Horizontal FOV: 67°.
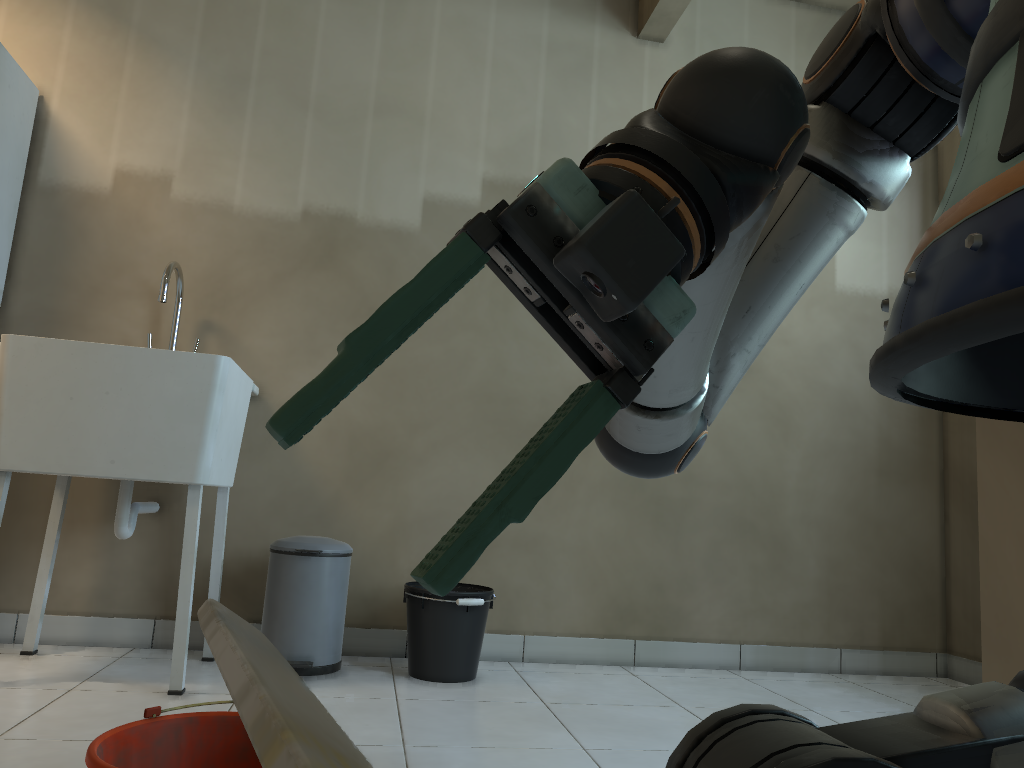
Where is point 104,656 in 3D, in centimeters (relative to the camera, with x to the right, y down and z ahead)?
(-120.9, 80.9, 229.9)

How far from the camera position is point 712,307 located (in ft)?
1.369

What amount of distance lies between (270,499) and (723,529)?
161.9cm

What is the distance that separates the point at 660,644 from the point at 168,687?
160.6 centimetres

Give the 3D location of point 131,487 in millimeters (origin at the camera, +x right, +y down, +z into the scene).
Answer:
(-1077, 293, 2193)

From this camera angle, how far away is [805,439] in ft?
9.764

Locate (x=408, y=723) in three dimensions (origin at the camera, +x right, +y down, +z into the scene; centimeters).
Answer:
(-24.4, 80.1, 182.9)

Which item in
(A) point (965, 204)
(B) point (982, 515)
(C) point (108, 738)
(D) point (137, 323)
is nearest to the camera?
(A) point (965, 204)

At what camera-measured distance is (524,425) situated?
2.781 m

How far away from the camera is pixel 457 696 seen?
6.954 feet

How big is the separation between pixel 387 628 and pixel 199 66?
2072mm

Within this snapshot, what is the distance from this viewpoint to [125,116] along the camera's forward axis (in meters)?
2.679

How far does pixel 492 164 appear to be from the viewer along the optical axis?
2.902 meters

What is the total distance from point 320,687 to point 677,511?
1391 mm

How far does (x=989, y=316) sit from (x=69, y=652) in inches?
104.86

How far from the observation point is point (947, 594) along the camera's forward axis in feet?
9.784

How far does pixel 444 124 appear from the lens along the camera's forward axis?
289.0 centimetres

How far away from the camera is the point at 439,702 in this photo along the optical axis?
6.700ft

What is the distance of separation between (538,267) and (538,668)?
2.489 metres

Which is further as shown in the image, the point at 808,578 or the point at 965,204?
the point at 808,578

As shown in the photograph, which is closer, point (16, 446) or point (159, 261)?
point (16, 446)

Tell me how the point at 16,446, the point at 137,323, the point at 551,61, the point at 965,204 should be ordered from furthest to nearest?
the point at 551,61, the point at 137,323, the point at 16,446, the point at 965,204

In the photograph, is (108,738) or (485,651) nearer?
(108,738)
